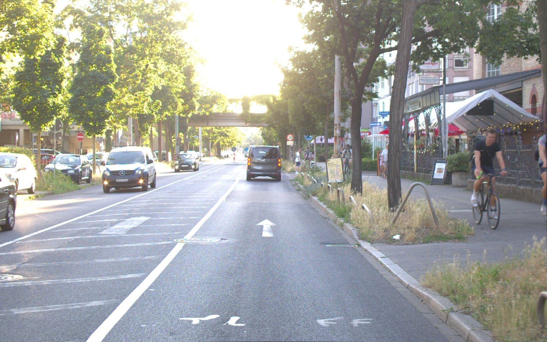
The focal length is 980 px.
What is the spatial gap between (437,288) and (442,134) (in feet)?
96.0

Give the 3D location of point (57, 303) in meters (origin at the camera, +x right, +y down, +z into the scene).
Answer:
(-2.13, 1.35, 9.71)

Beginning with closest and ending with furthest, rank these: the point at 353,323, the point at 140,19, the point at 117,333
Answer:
1. the point at 117,333
2. the point at 353,323
3. the point at 140,19

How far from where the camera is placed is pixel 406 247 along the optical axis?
1633 centimetres

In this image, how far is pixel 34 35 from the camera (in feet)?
104

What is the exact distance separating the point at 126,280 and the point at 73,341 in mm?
4057

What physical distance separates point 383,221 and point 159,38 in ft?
185

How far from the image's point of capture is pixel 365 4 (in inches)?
1061

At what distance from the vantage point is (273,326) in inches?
338

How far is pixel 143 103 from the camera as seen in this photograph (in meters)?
66.5

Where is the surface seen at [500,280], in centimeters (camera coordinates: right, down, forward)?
(230, 112, 979)

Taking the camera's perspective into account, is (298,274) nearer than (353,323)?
No

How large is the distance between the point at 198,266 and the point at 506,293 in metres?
5.29

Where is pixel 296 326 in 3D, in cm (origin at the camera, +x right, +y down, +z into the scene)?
(22, 141, 873)

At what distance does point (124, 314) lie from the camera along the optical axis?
30.0ft

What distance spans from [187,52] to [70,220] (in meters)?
49.7

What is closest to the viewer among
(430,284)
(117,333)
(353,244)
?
(117,333)

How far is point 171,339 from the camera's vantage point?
799 centimetres

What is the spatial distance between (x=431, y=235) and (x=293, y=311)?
8.21 metres

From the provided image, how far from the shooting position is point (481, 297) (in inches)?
368

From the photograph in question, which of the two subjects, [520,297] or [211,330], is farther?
[520,297]

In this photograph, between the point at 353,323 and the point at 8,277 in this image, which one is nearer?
the point at 353,323

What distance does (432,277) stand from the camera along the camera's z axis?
11.2 metres
